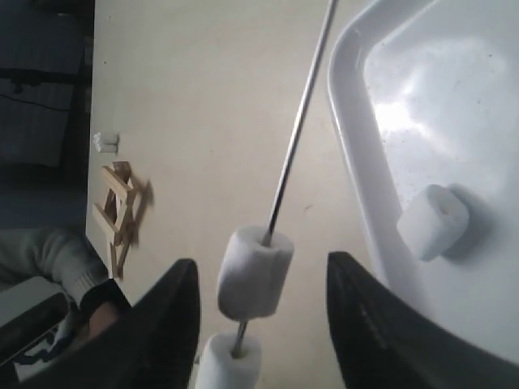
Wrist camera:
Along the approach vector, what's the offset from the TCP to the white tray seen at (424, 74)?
Approximately 8.3 cm
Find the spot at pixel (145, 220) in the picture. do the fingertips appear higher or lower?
Lower
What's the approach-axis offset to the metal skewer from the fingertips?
Approximately 14.7 cm
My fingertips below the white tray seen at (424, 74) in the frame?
Yes
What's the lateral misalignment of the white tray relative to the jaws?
Right: 7.4 cm
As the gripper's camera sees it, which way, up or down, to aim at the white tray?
Up
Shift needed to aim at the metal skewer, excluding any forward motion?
Right: 3.8 cm, up: 6.9 cm
